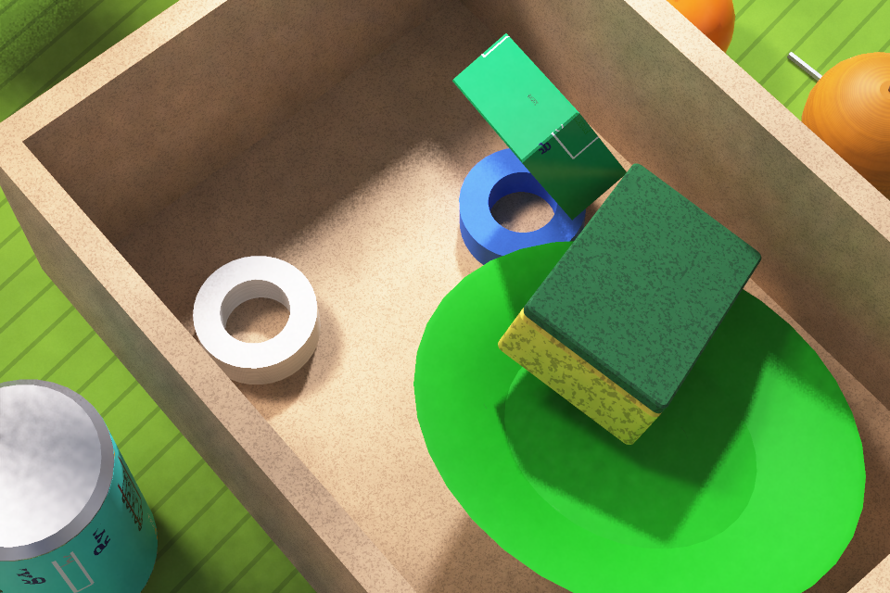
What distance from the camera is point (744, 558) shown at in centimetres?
68.7

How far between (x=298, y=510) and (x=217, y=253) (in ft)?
0.695

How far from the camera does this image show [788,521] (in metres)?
0.703

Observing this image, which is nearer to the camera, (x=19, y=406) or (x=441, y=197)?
(x=19, y=406)

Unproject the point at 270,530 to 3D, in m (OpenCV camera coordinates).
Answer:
(-0.075, 0.100, 0.759)

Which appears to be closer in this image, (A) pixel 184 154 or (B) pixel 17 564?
(B) pixel 17 564

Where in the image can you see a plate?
(662, 498)

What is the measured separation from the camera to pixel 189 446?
795 mm

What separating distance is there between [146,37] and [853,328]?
0.329 m

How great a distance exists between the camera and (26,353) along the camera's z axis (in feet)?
2.680

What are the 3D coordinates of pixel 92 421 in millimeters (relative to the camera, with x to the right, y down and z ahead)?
(-136, 48, 683)

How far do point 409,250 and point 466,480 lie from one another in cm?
18.6

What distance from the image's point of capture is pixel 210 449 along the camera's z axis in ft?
2.458

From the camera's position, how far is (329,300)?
822 mm

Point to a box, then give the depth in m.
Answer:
(540, 126), 0.725 m

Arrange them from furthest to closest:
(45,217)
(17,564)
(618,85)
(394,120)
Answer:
(394,120), (618,85), (45,217), (17,564)

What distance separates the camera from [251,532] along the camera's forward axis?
2.550 feet

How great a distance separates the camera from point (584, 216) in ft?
2.681

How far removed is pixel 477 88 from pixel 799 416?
0.635ft
